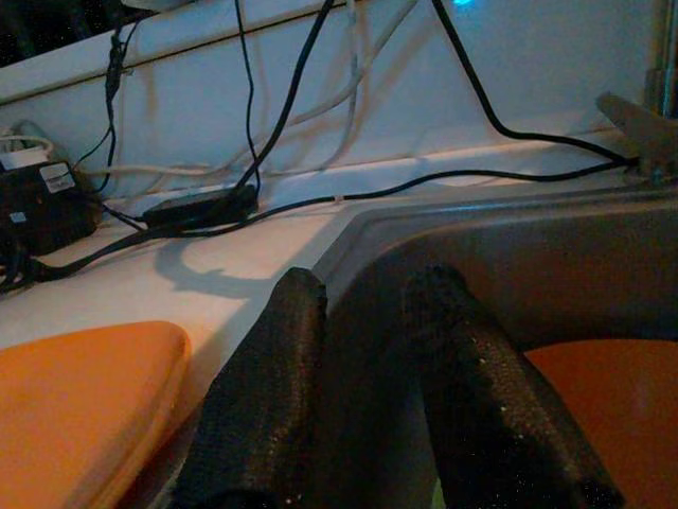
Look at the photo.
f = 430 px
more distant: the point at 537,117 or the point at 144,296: point at 537,117
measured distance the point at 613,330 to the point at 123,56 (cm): 56
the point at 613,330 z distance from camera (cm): 36
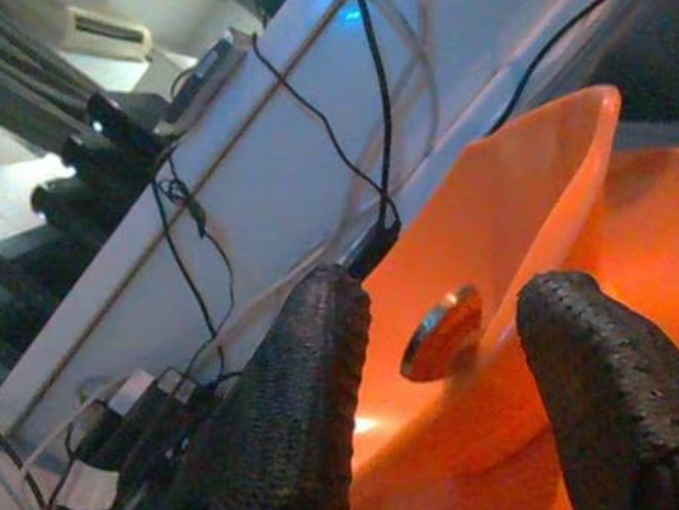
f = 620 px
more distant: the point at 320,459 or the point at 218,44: point at 218,44
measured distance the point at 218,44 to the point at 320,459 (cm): 54
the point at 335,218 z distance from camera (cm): 64
